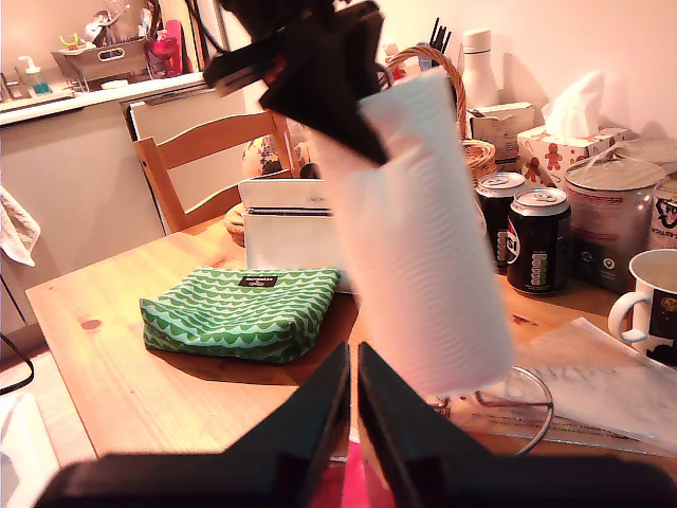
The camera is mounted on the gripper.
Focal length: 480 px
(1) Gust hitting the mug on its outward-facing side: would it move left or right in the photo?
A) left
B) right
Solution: A) left
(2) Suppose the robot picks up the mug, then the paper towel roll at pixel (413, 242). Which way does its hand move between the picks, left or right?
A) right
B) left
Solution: B) left
